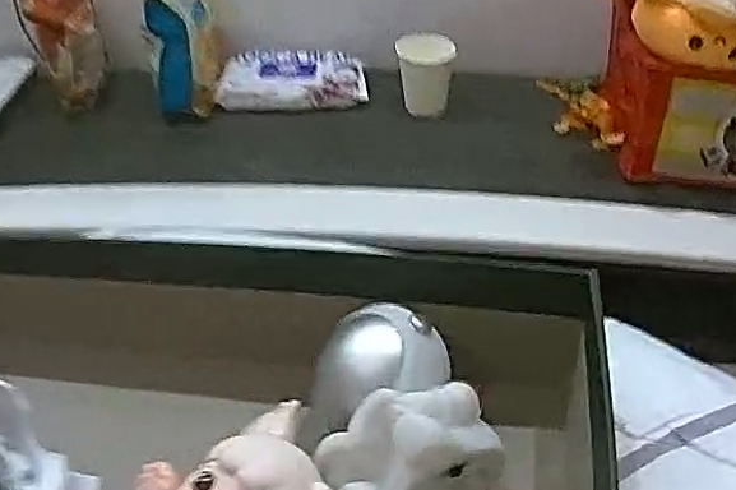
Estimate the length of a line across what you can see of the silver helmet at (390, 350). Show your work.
Real size ≈ 4.1 cm
Endpoints: (312, 385), (436, 330)
Size in pixels = √((436 − 312)² + (385 − 330)²) = 136 px
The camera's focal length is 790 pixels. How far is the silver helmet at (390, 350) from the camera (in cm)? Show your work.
Distance from the camera = focal length × real size / size in pixels = 790 × 4.1 / 136 = 23.8 cm
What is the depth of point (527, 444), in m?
0.254
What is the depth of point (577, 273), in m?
0.229
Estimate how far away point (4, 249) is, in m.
0.277
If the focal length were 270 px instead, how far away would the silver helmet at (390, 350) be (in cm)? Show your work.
Distance from the camera = focal length × real size / size in pixels = 270 × 4.1 / 136 = 8.1 cm
